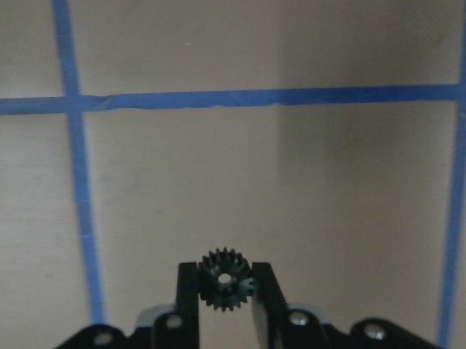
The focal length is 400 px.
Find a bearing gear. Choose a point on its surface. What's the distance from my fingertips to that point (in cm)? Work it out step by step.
Where the fingertips would meet: at (224, 287), depth ≈ 16.0 cm
Bearing gear: at (224, 271), depth ≈ 15.6 cm
Forward = object depth - fingertip depth = 15.6 - 16.0 = -0.4 cm
Right of the fingertips ≈ 0.0 cm
Down from the fingertips ≈ -0.7 cm
Distance = √(forward² + right² + down²) = √((-0.4)² + 0.0² + (-0.7)²) = 0.8 cm
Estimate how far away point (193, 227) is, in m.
0.26
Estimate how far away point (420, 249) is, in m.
0.26
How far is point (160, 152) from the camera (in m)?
0.25
